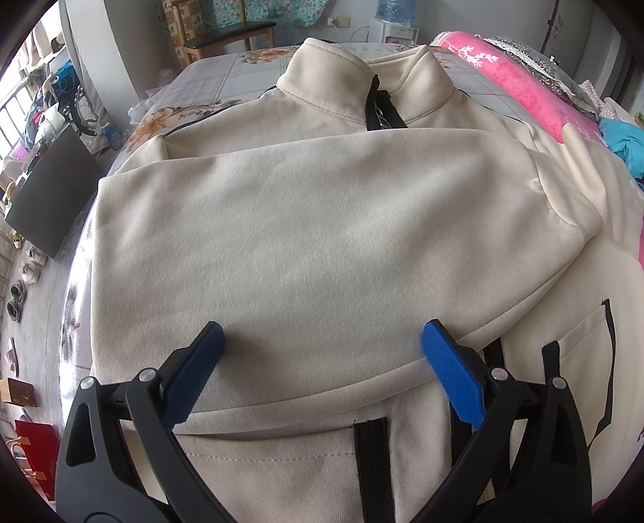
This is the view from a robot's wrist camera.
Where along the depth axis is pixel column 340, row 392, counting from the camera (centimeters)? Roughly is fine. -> 9 cm from the camera.
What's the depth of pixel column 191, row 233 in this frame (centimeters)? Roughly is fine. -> It's 13 cm away.
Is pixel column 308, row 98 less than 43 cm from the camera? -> Yes
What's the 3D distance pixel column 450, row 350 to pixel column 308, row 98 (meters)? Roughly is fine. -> Looks like 0.20 m.
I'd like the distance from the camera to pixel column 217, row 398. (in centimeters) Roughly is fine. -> Close to 9 cm.
